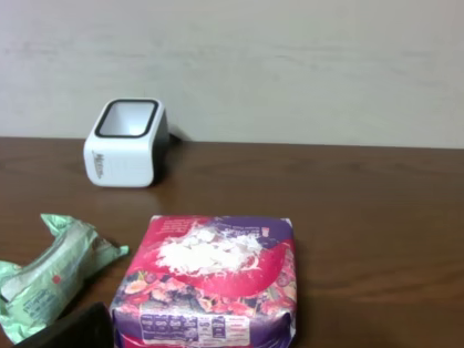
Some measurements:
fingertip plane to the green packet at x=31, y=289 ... 0.143 m
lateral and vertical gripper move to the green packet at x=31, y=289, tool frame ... Left: 0.193 m; down: 0.104 m
